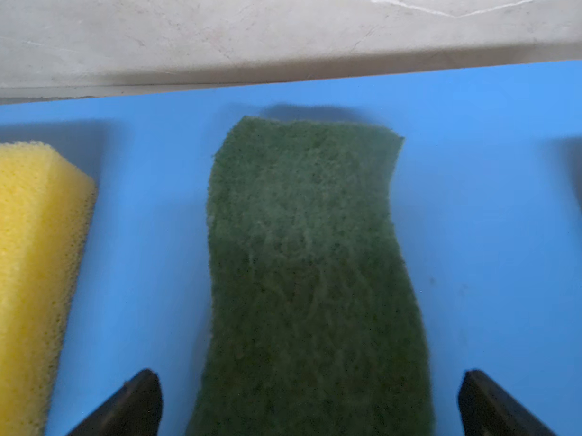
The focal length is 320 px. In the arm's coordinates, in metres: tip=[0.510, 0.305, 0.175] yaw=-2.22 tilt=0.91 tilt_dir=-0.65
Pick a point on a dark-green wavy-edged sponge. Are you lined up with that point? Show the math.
Dark-green wavy-edged sponge: pixel (309, 237)
Going straight down, the gripper lands at: (307, 384)
Offset right in the picture ≈ 0.001 m
Offset up in the picture ≈ 0.041 m
Picture right, in the arm's axes = (cos(yaw), sin(yaw)) = (cos(-2.22), sin(-2.22)) = (-0.605, -0.797)
Picture up, in the arm's axes = (-sin(yaw), cos(yaw)) = (0.797, -0.605)
Move = offset right · picture right + offset up · picture up = 0.001 · (-0.605, -0.797) + 0.041 · (0.797, -0.605) = (0.032, -0.026) m
New position = tip + move = (0.510, 0.305) + (0.032, -0.026) = (0.542, 0.279) m
Distance to move = √(0.032² + (-0.026)²) = 0.041 m
Lined up (within 0.02 m)? 0.041 ≥ 0.02, so no
